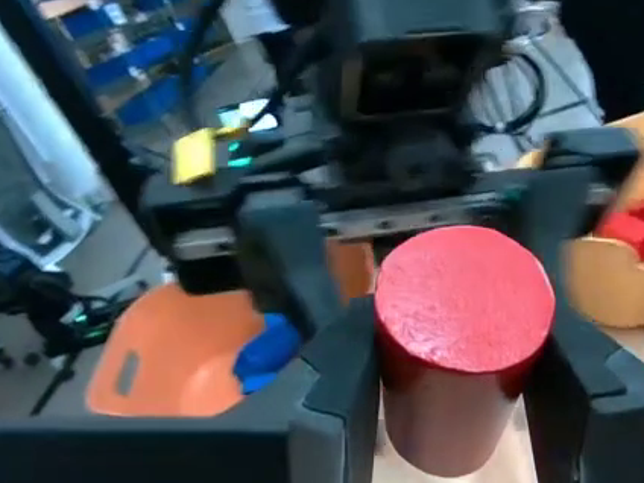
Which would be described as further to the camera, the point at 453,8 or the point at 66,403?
the point at 66,403

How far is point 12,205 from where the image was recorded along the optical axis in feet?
7.29

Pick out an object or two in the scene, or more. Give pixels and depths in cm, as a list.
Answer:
- red cylinder (462, 334): 7.9 cm

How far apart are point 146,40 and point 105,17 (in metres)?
0.38

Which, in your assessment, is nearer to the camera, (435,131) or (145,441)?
(145,441)

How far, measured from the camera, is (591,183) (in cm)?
16.3

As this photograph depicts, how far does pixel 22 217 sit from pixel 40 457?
8.322 ft

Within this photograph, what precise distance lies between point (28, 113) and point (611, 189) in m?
4.44

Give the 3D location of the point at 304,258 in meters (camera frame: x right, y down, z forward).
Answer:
(-0.005, 0.006, 0.159)

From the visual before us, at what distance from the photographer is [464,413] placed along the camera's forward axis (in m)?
0.09

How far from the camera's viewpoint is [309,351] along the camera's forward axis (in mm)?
78

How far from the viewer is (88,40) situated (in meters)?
4.85

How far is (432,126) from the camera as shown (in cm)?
17.7

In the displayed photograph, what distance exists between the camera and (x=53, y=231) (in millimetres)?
2355

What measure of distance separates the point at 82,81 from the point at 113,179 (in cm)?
11.2

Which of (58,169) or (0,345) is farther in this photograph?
(58,169)

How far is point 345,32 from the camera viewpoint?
5.74 inches

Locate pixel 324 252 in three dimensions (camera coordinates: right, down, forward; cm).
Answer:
(0.1, 0.4, 16.1)
